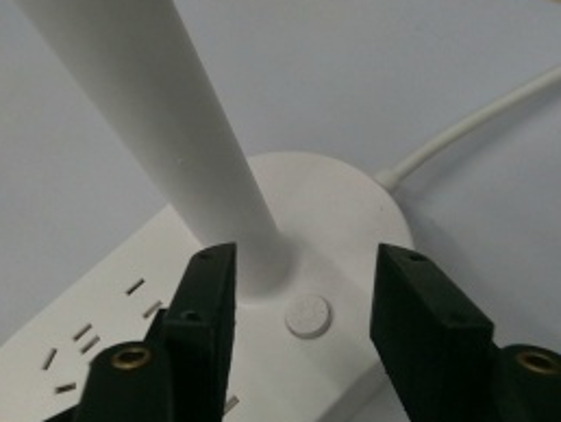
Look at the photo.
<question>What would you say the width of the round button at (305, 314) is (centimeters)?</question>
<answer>I'd put it at 1.3 cm.</answer>
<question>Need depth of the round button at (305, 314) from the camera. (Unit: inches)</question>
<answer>Looks like 5.7 in.</answer>
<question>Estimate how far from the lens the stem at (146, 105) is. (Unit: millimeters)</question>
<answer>It's roughly 86 mm from the lens.</answer>
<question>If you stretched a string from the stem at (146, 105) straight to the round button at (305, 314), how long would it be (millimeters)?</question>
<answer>It's about 82 mm.</answer>
